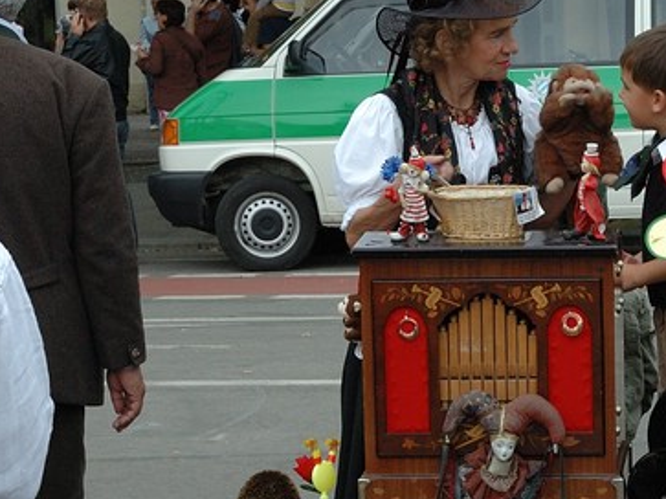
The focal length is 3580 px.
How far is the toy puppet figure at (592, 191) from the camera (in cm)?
736.3
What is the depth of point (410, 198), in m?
7.404
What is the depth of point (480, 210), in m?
7.232
